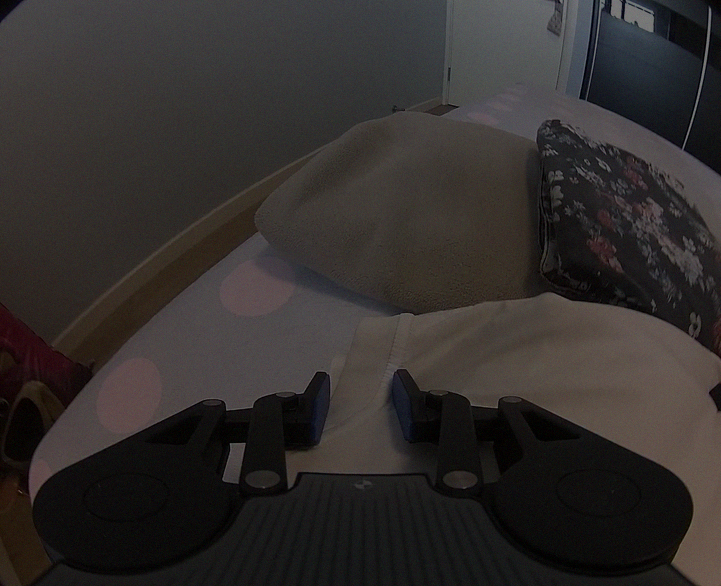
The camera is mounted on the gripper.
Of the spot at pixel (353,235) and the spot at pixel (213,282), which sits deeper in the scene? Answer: the spot at pixel (213,282)
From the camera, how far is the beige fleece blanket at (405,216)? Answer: around 245 millimetres
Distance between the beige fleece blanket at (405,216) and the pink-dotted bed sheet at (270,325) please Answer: around 130 millimetres
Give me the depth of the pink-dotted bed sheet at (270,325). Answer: around 250 millimetres
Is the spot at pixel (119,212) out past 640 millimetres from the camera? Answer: yep
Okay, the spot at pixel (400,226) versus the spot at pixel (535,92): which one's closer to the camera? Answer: the spot at pixel (400,226)
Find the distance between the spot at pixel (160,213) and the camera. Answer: around 938 millimetres
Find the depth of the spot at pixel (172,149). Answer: around 860 millimetres
